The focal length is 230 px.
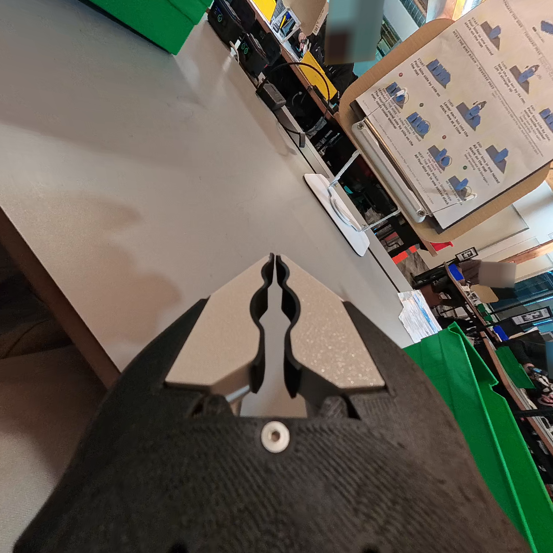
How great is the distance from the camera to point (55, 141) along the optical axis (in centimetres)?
16.0

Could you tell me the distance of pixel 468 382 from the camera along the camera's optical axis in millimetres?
235

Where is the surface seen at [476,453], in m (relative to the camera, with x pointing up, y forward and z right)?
(-0.139, 0.181, 0.157)

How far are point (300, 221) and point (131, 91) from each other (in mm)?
261

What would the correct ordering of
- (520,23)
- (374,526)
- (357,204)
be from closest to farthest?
(374,526)
(520,23)
(357,204)

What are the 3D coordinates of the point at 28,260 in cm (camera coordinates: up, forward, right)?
(0.8, 12.6, -13.4)

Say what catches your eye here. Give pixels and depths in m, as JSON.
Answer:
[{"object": "green bin", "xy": [467, 419], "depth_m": 0.207}, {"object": "grey table", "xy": [134, 164], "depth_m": 0.199}, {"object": "instruction sheet", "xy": [467, 113], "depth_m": 0.398}]

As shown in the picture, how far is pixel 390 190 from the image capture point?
433 millimetres

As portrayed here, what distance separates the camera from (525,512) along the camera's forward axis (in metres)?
0.21

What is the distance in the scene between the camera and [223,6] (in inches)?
21.67

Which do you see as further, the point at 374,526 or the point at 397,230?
the point at 397,230

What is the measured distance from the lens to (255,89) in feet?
1.91

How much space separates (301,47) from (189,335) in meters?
2.39

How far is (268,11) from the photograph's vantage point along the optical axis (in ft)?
5.62

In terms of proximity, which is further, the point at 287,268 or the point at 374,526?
the point at 287,268

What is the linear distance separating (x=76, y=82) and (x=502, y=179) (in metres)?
0.59

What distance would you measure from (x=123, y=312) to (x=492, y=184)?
22.25 inches

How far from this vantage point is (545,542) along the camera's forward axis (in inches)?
7.38
